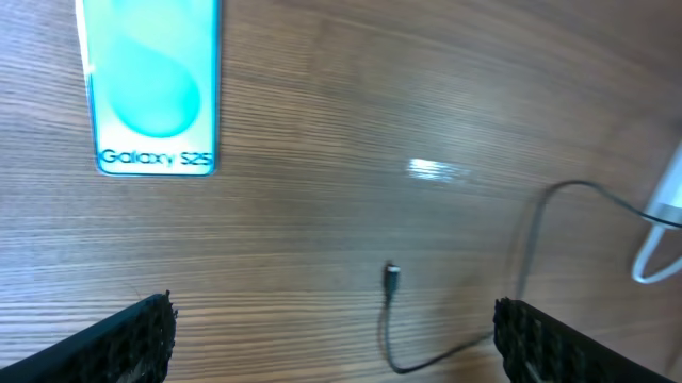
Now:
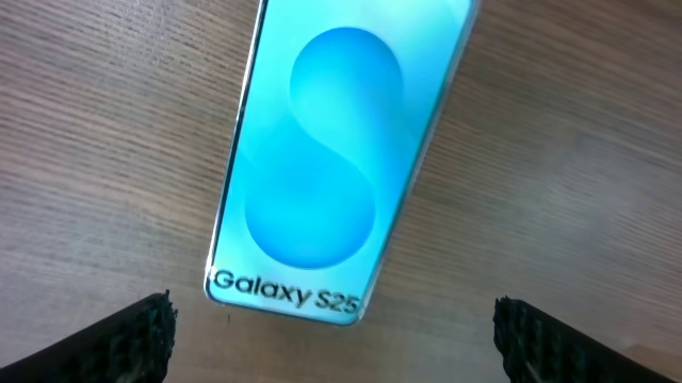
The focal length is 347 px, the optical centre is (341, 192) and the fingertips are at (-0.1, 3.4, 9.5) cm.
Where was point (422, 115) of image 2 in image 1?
[208, 19]
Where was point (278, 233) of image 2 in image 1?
[138, 115]
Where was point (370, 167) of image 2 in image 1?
[185, 60]
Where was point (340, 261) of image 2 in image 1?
[187, 128]
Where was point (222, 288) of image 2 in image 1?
[109, 162]
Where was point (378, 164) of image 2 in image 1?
[190, 57]
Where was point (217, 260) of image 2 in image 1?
[100, 142]
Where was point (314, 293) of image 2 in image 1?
[177, 155]
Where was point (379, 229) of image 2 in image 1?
[207, 103]
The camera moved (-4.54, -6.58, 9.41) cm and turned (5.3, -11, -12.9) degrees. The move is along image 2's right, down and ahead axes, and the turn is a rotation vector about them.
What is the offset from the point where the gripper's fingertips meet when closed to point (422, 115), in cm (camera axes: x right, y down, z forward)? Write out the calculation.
Same point in image 1: (208, 19)
Lens distortion: small
With the camera's turn undone = (208, 19) rotated by (-5.3, 11, 12.9) degrees = (318, 48)
Parallax in x = 318 - 422 = -104 px
Pixels from centre = 318 - 341 = -23 px
Depth = (focal length × move right - pixels from centre × move ahead) / parallax = (347 × (-4.54) - (-23) × 9.41) / (-104) = (-1575.38 - (-216.43)) / (-104) = -1358.95 / (-104) = 13.1 cm
Right of the camera = (x - centre x) × depth / focal length = (422 - 341) × 13.1 / 347 = 3.1 cm
Down from the camera = (y - centre y) × depth / focal length = (115 - 192) × 13.1 / 347 = -2.9 cm
Offset = (right, down, depth) - fingertips = (3.1, -2.9, 13.1) - (-0.1, 3.4, 9.5) = (3.2, -6.3, 3.6) cm
If I closed now, would that point be between the fingertips? no
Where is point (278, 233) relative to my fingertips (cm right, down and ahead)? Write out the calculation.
Same point in image 1: (138, 115)
Lens distortion: small
With the camera's turn undone = (138, 115) rotated by (-5.3, 11, 12.9) degrees = (238, 121)
Parallax in y = 121 - 233 = -112 px
Pixels from centre = 121 - 192 = -71 px
Depth = (focal length × move down - pixels from centre × move ahead) / parallax = (347 × (-6.58) - (-71) × 9.41) / (-112) = (-2283.26 - (-668.11)) / (-112) = -1615.15 / (-112) = 14.4 cm
Right of the camera = (x - centre x) × depth / focal length = (278 - 341) × 14.4 / 347 = -2.6 cm
Down from the camera = (y - centre y) × depth / focal length = (233 - 192) × 14.4 / 347 = 1.7 cm
Offset = (right, down, depth) - fingertips = (-2.6, 1.7, 14.4) - (-0.1, 3.4, 9.5) = (-2.5, -1.7, 4.9) cm
If I closed now, would that point be between the fingertips? no
